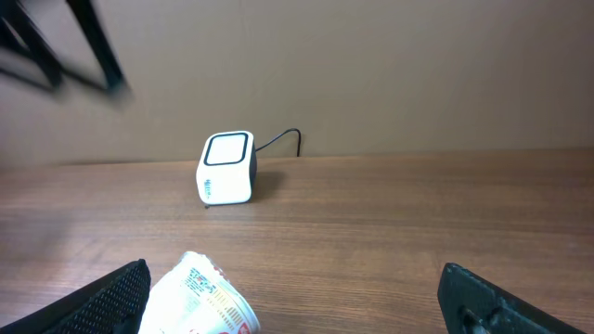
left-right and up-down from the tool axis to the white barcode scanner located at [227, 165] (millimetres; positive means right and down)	(-111, 132)
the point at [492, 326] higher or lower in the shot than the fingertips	lower
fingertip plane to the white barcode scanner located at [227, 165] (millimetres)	375
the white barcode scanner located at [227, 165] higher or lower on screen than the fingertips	higher
